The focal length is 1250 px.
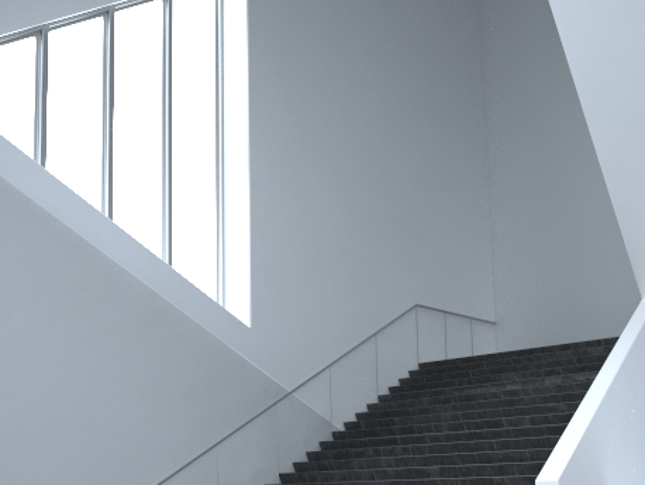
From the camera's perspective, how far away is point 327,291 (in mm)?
20937

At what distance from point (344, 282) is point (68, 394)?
272 inches

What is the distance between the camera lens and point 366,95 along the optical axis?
2289cm

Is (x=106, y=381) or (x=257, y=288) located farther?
(x=257, y=288)

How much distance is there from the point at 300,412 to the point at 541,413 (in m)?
4.08

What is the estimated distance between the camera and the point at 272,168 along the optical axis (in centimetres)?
2004

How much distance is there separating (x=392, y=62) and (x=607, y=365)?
34.9 feet

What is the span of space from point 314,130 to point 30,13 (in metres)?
6.47

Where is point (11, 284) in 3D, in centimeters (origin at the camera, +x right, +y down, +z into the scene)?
(-375, 50, 1509)

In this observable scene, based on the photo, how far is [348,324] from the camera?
21.4 meters

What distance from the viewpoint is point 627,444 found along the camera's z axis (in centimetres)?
1442

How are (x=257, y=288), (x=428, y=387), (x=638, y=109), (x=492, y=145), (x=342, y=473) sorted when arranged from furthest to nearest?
1. (x=492, y=145)
2. (x=428, y=387)
3. (x=257, y=288)
4. (x=342, y=473)
5. (x=638, y=109)

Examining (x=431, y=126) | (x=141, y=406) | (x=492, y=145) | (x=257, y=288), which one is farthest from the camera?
(x=492, y=145)

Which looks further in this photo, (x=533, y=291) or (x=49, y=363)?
(x=533, y=291)

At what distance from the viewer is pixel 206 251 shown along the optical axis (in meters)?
19.3

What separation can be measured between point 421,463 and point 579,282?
27.8 feet

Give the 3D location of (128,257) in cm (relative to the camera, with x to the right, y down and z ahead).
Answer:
(-262, 20, 1691)

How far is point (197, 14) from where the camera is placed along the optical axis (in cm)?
1992

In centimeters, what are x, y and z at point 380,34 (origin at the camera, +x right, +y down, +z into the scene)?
(110, -391, 2362)

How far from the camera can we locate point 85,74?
17564mm

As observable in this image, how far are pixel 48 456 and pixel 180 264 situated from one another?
14.4 ft

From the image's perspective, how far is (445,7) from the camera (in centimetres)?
2611

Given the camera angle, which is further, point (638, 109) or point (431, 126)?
point (431, 126)
